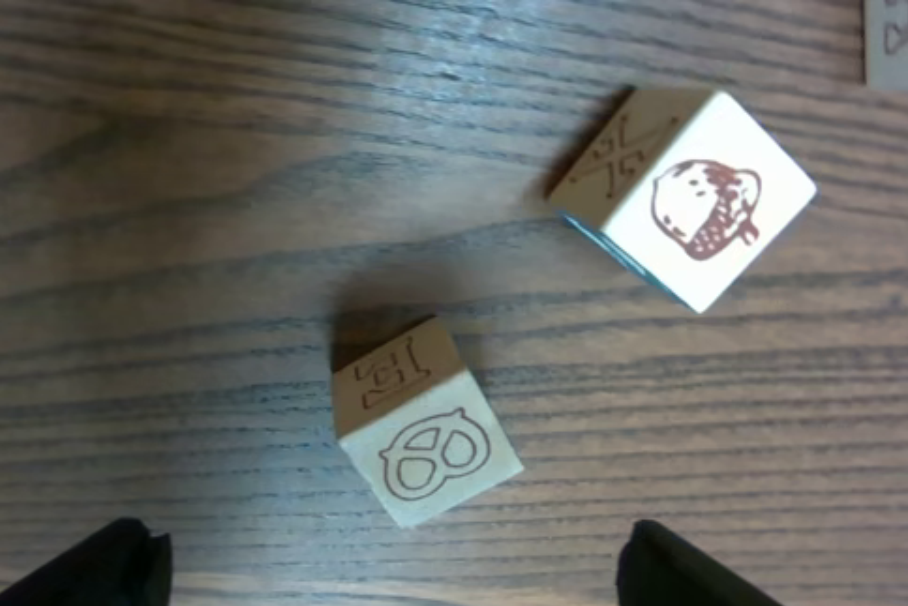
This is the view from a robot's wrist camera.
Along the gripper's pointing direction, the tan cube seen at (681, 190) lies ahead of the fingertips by 39 mm.
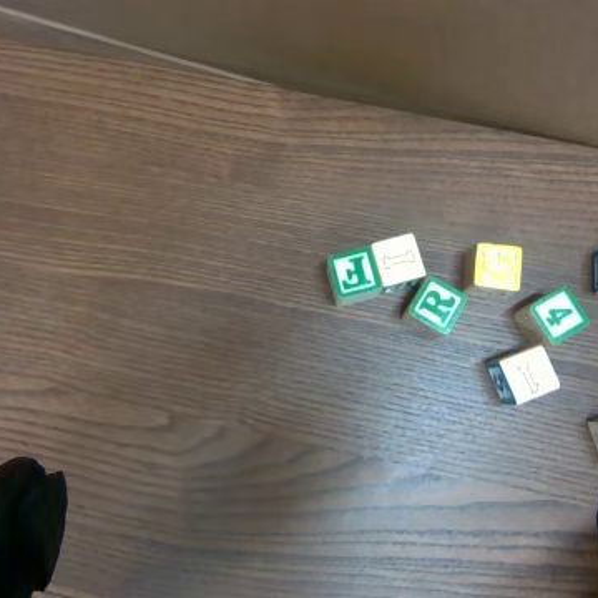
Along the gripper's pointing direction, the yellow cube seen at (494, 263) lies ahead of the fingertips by 260 mm.
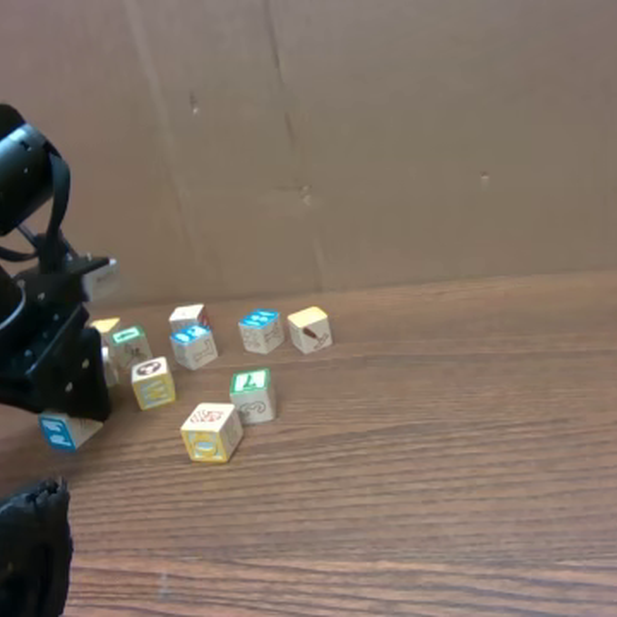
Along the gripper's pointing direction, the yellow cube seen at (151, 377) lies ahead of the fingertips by 330 mm.
